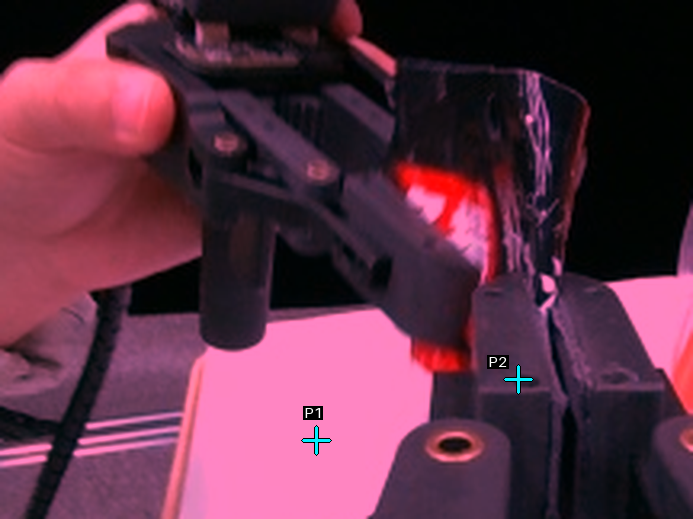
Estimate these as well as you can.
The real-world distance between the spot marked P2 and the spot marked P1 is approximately 12.3 inches.
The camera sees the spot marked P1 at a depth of 14.8 inches.
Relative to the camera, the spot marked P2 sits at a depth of 3.0 inches.
